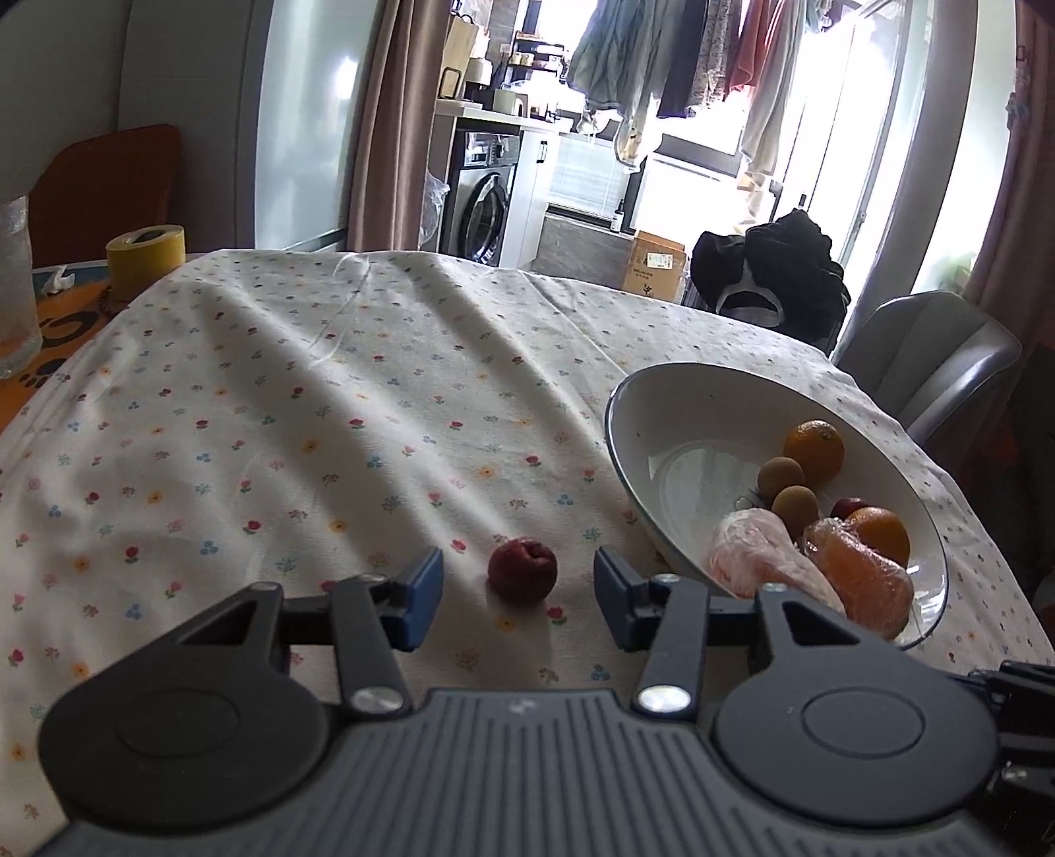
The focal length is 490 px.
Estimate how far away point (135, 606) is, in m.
0.131
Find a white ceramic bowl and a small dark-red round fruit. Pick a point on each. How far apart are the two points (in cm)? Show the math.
White ceramic bowl: at (660, 422), depth: about 25.9 cm
Small dark-red round fruit: at (523, 569), depth: about 16.8 cm
Difference across the image: about 9.3 cm
Depth difference = 25.9 - 16.8 = 9.1 cm
Distance = sqrt(difference across the image^2 + depth difference^2) = sqrt(9.3^2 + 9.1^2) = 13.0 cm
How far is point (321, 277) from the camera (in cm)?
39.2
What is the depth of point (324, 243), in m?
1.008
